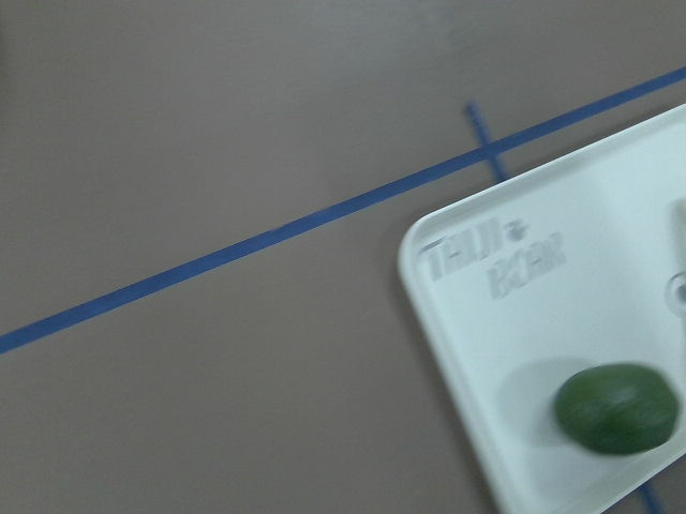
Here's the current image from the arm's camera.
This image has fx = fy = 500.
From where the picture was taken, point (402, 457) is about 31 centimeters away.
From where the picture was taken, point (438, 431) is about 32 centimeters away.
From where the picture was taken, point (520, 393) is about 33 centimeters away.
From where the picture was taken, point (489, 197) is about 35 centimeters away.
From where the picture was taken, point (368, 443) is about 31 centimeters away.
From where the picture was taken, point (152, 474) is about 28 centimeters away.
